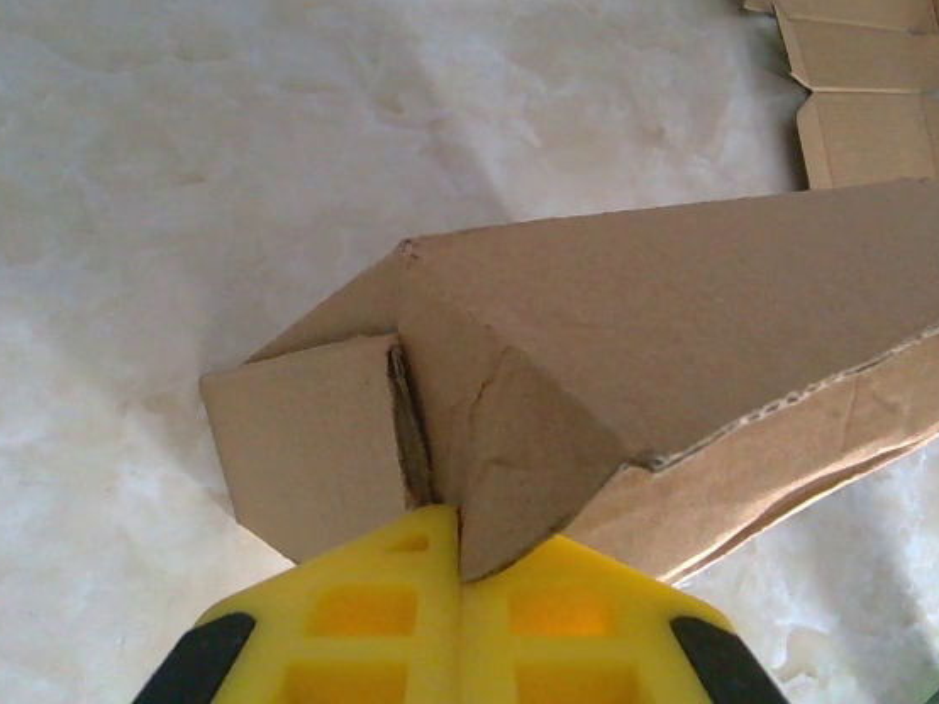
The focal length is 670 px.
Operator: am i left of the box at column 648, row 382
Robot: yes
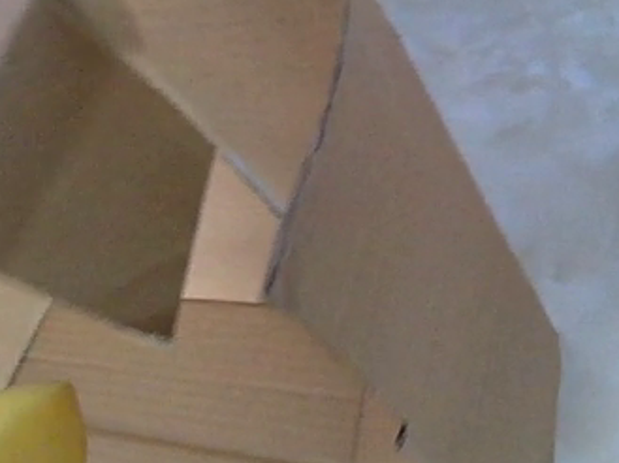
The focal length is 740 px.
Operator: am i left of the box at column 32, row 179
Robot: no
